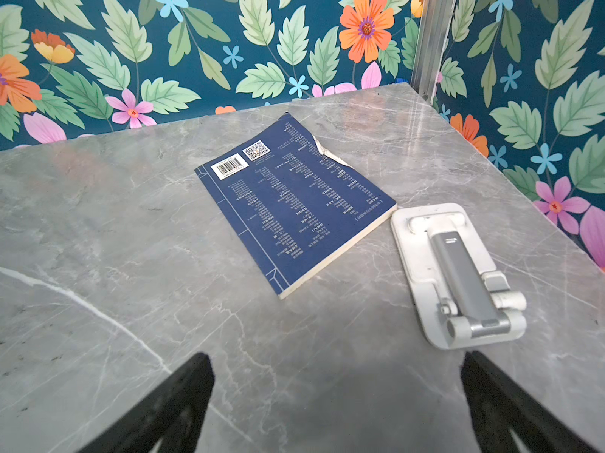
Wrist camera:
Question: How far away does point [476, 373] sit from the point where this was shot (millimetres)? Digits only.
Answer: 78

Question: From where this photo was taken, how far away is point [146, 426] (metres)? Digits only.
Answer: 0.070

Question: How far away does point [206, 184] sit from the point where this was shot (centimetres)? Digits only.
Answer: 29.4

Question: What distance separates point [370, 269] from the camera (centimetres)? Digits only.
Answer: 19.9

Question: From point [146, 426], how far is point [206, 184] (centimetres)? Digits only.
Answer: 25.0

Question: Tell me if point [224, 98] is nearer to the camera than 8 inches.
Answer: nope

